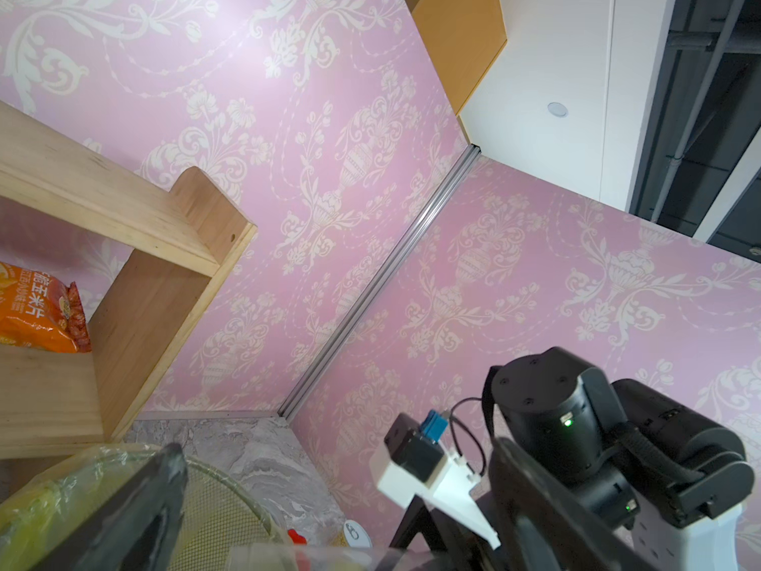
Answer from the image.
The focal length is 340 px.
* **the orange snack bag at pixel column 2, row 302 left/right from fingers (meters; count left as positive):** 0.357
